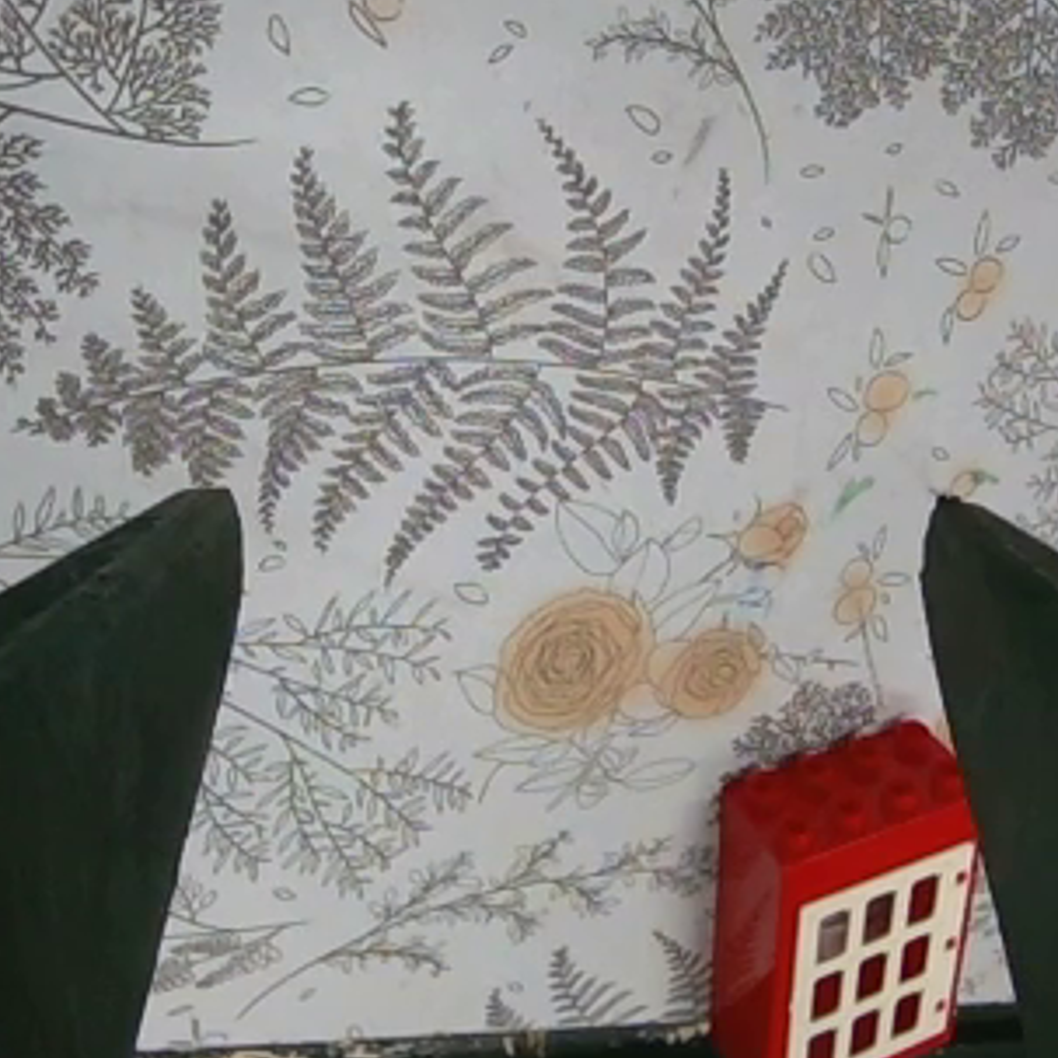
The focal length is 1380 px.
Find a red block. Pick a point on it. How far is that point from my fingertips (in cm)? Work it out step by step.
Where the fingertips would meet: at (581, 528), depth ≈ 14.9 cm
Red block: at (850, 839), depth ≈ 34.3 cm
Forward = object depth - fingertip depth = 34.3 - 14.9 = 19.4 cm
Right of the fingertips ≈ 6.6 cm
Down from the fingertips ≈ 10.2 cm
Total distance = √(forward² + right² + down²) = √(19.4² + 6.6² + 10.2²) = 22.9 cm
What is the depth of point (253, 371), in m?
0.259
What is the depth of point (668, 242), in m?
0.287
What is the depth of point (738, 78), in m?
0.278
